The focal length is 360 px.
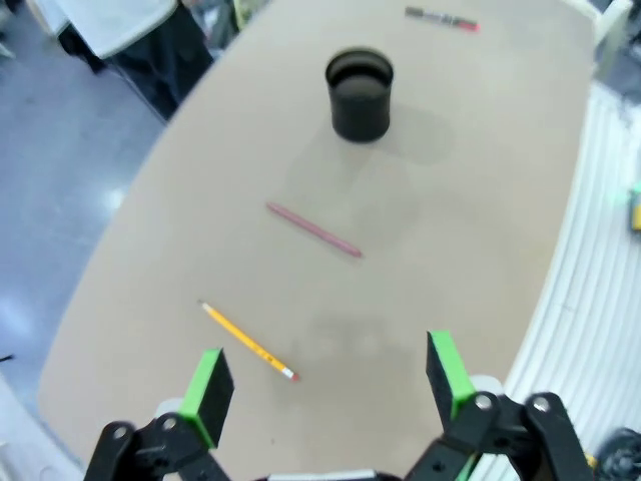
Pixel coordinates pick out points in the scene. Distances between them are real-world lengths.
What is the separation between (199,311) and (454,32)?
594mm

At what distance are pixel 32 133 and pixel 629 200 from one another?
3050 millimetres

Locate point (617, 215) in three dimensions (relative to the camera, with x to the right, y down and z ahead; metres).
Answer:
(0.577, -0.061, 0.544)

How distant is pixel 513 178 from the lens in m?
0.45

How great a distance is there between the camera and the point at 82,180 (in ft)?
5.57

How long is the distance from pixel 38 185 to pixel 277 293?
7.183 feet

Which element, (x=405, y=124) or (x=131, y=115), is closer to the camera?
(x=405, y=124)

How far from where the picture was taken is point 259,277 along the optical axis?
45.7 cm

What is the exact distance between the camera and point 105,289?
47.8 cm

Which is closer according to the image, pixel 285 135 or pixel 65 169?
pixel 285 135

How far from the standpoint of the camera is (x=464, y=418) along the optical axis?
0.09 metres

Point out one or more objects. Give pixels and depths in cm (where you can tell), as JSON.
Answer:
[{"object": "orange-yellow pencil", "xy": [247, 343], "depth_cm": 43.2}, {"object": "reddish-brown pencil", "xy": [313, 229], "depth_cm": 45.9}, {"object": "pen holder", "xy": [361, 95]}]

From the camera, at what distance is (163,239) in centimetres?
48.5

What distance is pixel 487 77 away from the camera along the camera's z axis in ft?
1.60

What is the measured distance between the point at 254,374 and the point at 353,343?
0.419 ft

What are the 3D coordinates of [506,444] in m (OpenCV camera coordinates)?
(0.055, 0.059, 0.087)

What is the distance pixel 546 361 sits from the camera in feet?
1.67

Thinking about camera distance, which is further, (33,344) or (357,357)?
(33,344)
